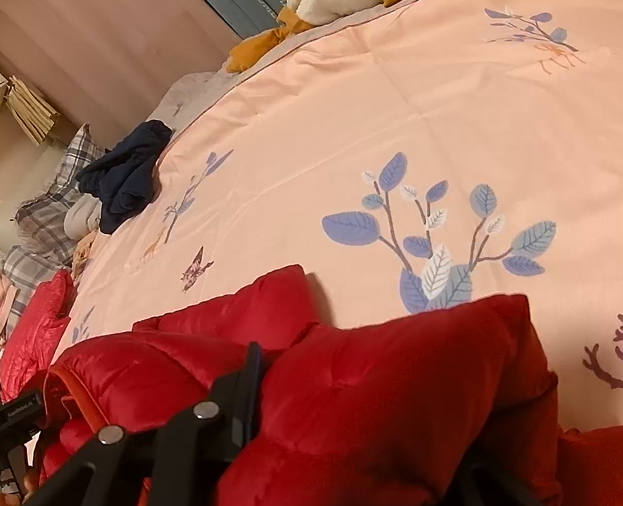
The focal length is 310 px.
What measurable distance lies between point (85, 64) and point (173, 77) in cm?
49.6

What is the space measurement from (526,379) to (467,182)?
0.146 meters

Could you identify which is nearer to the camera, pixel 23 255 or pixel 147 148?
pixel 147 148

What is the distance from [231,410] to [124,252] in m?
0.615

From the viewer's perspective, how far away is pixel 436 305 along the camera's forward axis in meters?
0.152

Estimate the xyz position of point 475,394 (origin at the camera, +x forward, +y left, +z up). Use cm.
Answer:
(6.0, -3.9, -3.2)

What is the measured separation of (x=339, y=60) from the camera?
17.31 inches

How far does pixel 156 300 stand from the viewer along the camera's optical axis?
34.5 centimetres

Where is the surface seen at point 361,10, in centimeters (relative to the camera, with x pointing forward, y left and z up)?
(51.1, -12.1, 51.5)

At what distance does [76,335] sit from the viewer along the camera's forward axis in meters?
0.488

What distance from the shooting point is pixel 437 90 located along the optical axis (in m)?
0.272

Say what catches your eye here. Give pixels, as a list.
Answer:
- jacket (358, 397)

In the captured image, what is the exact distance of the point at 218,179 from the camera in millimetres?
462

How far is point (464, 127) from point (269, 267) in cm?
20.0

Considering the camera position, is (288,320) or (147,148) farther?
(147,148)

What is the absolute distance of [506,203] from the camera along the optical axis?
6.31 inches

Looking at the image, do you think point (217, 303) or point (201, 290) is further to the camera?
point (201, 290)

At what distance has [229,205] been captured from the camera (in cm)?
37.9
